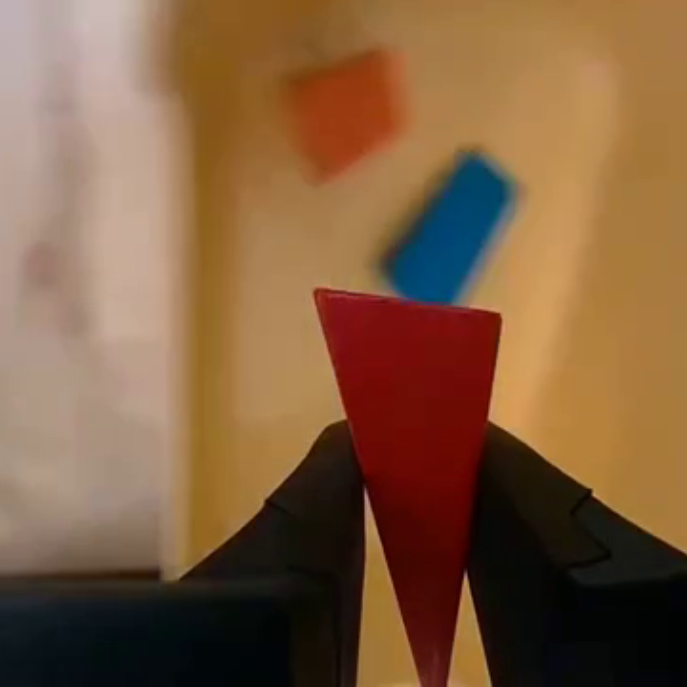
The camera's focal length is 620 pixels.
- Given a 8 centimeters finger opening, is the orange block at (350, 107) narrow enough? (Y/N)
= Y
- Using the blue block at (451, 228) as the anchor, which vertical direction in the image is the red block at (409, 420)? Answer up or down.
= down
- What displacement of the orange block at (350, 107), in camera-frame left/right, up/down and forward/back, would make it coincide with the blue block at (451, 228)? I need it in cm.
= right 4.1, down 4.0 and forward 2.1
- depth relative to the camera, the orange block at (350, 107) vs the red block at (409, 420): farther or closer?
= farther
